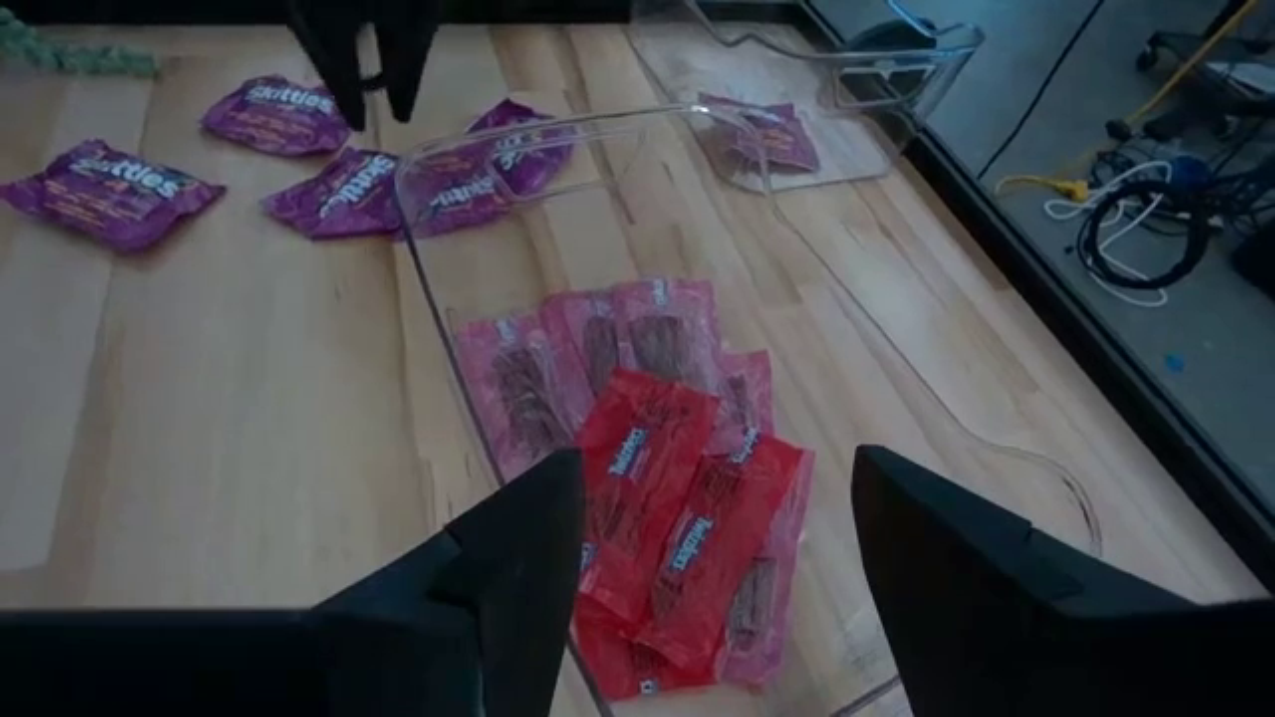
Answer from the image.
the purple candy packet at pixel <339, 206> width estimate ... 72 millimeters
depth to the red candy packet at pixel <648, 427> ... 297 millimeters
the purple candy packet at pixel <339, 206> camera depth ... 376 millimeters
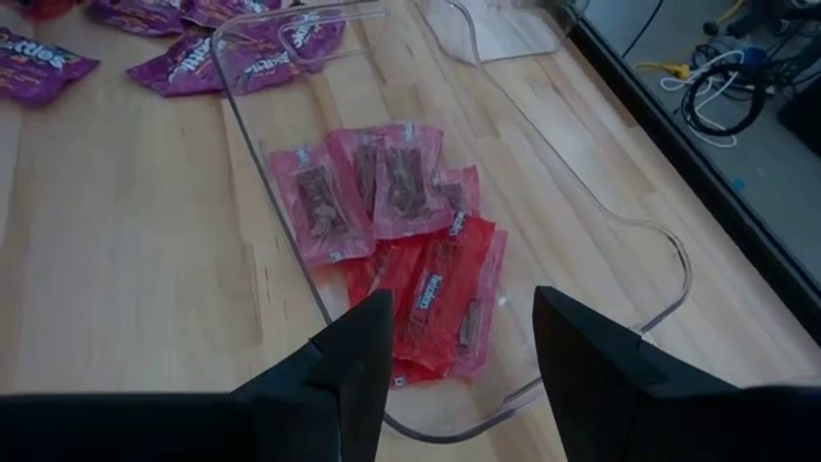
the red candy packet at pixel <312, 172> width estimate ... 49 millimeters
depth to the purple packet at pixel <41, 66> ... 323 millimeters
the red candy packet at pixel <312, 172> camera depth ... 316 millimeters
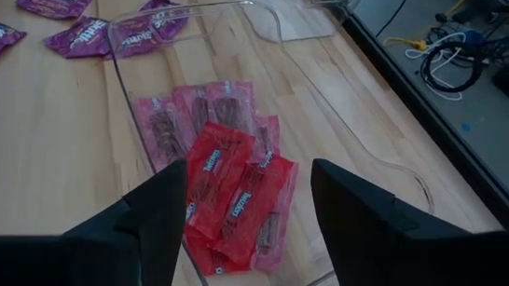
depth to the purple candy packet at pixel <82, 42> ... 378 millimeters
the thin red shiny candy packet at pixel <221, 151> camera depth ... 297 millimeters
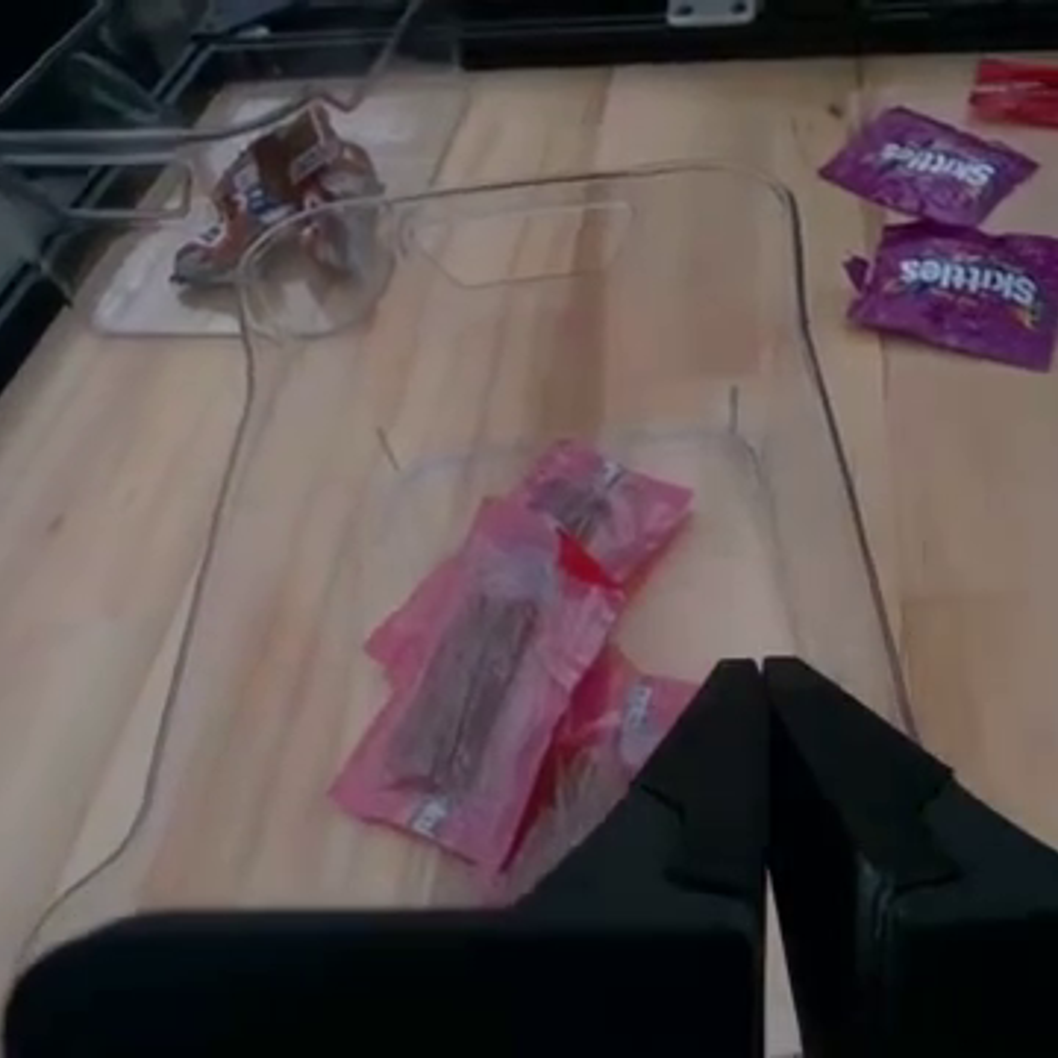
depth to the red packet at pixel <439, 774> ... 291 millimeters
